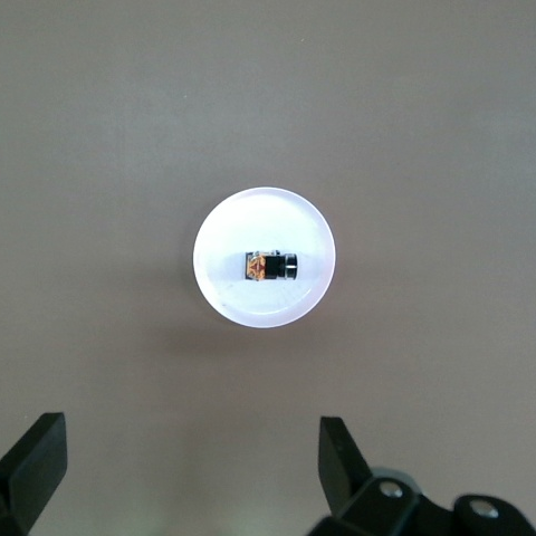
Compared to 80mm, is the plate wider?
yep
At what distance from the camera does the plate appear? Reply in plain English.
568mm or so.
